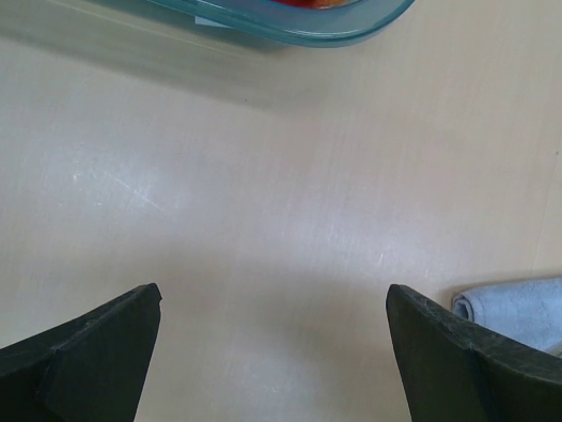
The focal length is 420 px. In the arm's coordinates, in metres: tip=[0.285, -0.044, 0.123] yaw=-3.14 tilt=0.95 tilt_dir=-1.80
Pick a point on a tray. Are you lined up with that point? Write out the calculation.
Tray: pixel (308, 26)
Spot straight below the gripper: (223, 278)
Offset right in the picture ≈ 0.028 m
Offset up in the picture ≈ 0.122 m
Picture right, in the arm's axes = (cos(yaw), sin(yaw)) = (cos(-3.14), sin(-3.14)) = (-1.000, -0.002)
Picture up, in the arm's axes = (-sin(yaw), cos(yaw)) = (0.002, -1.000)
Move = offset right × picture right + offset up × picture up = 0.028 × (-1.000, -0.002) + 0.122 × (0.002, -1.000) = (-0.028, -0.122) m
Target = tip + move = (0.285, -0.044) + (-0.028, -0.122) = (0.257, -0.166) m
Distance to move = √((-0.028)² + (-0.122)²) = 0.125 m
Lined up (within 0.02 m)? 0.125 ≥ 0.02, so no
